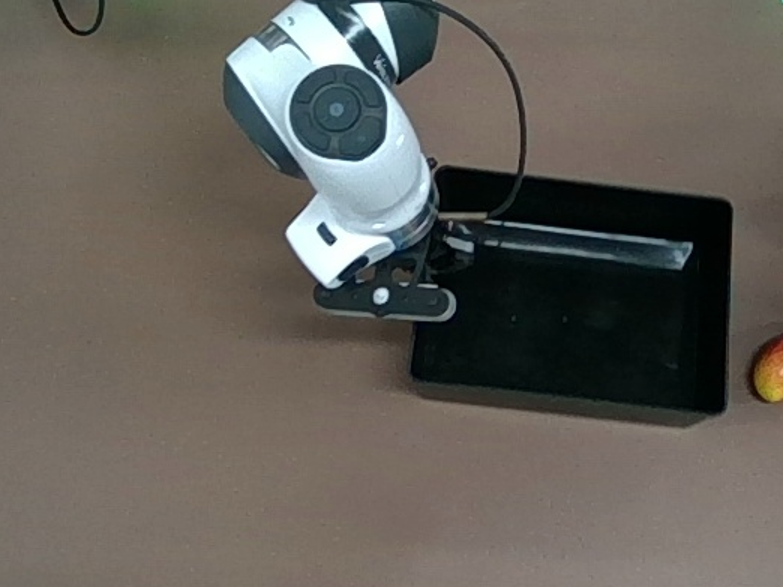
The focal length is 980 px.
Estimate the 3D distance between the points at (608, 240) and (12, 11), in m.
0.81
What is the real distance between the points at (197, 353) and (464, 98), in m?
0.45
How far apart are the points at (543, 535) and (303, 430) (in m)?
0.28
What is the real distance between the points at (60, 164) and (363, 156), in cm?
65.5
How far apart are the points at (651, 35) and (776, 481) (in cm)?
57.2
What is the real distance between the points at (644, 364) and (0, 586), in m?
0.73
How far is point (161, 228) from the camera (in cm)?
115.3
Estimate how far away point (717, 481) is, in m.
1.05
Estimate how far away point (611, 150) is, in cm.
118.4
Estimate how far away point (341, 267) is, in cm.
80.3
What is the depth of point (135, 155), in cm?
118.1
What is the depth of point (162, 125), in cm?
119.3
